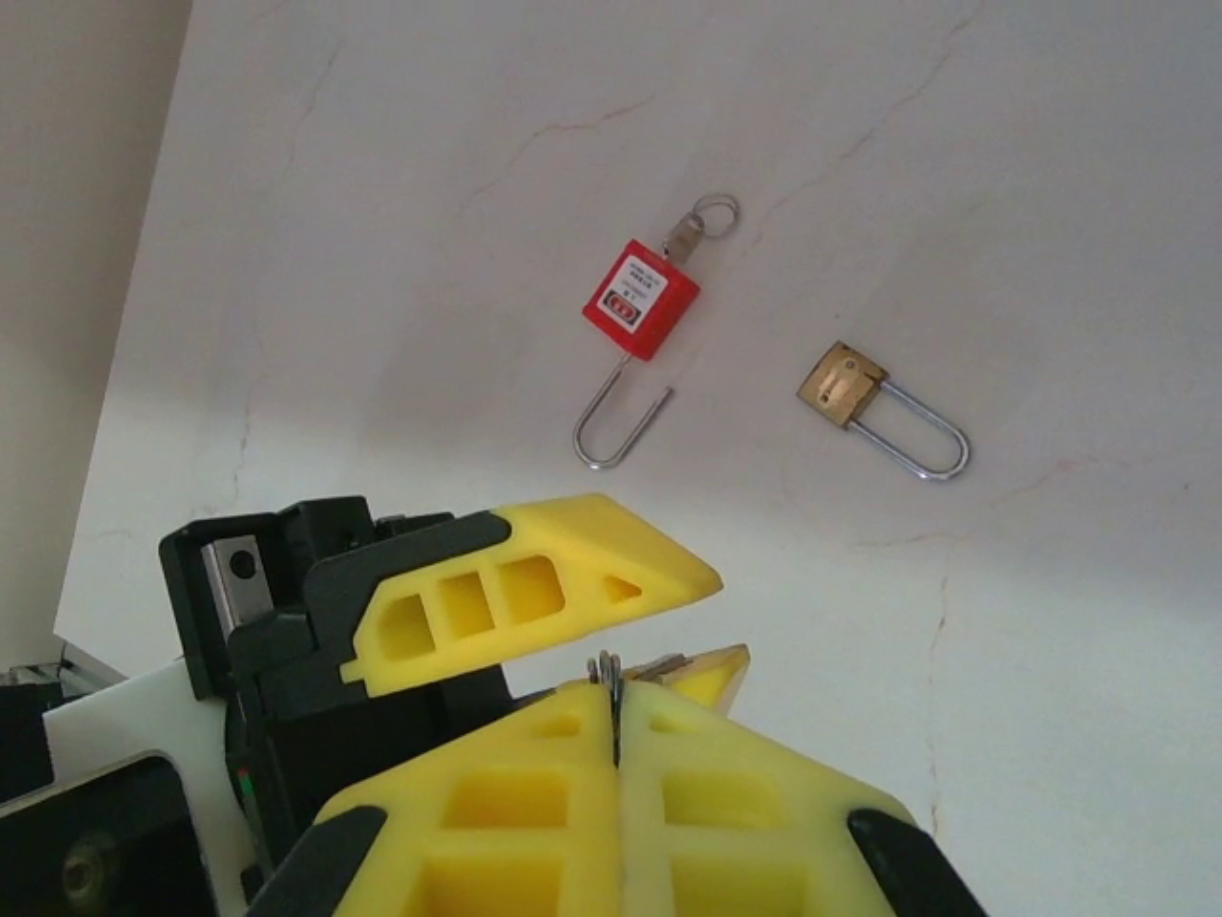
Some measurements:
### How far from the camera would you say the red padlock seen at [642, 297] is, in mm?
359 mm

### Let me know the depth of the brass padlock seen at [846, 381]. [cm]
31.4 cm

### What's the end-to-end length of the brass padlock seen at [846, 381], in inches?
2.8 in

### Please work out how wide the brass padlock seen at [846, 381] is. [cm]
2.5 cm

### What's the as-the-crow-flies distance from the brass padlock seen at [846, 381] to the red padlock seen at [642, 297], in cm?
10.5 cm

